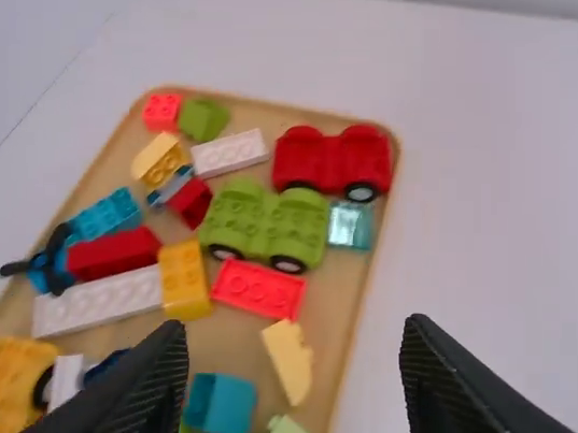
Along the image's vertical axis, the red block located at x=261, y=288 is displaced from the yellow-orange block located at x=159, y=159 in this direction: down.
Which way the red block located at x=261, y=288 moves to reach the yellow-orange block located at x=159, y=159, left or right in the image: left.
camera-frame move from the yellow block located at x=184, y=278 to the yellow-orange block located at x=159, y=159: 35 mm left, 90 mm up and 54 mm forward
